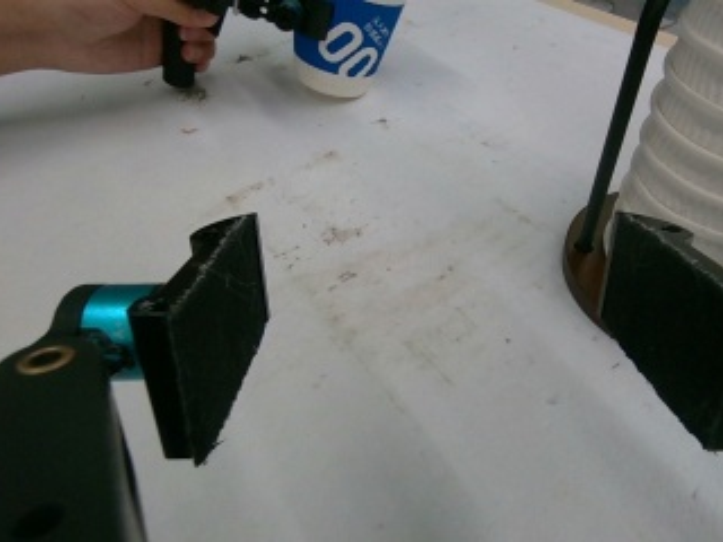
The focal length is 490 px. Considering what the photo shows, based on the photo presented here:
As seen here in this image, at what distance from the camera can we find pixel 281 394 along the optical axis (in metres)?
0.203

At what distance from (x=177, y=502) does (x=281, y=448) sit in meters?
0.039

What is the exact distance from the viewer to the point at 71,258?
27.3cm

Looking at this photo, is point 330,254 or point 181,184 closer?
point 330,254

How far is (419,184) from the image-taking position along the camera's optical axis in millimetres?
288

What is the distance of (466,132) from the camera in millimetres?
322

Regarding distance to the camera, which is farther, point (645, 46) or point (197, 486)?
point (197, 486)

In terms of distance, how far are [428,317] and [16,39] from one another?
29.8cm

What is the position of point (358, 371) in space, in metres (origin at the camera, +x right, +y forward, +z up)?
(-0.001, 0.206, -0.042)

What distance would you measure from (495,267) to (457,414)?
0.081 m

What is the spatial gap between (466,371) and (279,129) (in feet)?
0.735

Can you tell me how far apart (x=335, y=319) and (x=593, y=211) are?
0.408ft

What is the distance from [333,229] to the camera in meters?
0.268

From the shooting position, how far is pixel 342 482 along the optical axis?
175mm

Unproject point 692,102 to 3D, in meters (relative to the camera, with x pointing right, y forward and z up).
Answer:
(0.107, 0.150, 0.054)

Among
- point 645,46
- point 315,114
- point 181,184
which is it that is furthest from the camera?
point 315,114

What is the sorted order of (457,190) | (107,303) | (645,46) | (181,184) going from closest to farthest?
(107,303) < (645,46) < (457,190) < (181,184)

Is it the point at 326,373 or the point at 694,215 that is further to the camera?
the point at 326,373

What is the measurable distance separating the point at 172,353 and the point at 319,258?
0.590ft

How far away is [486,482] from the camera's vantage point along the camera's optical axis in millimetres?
169

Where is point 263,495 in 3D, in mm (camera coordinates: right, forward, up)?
(-35, 175, -80)

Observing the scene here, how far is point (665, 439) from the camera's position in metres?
0.172

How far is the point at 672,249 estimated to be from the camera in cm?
8.8
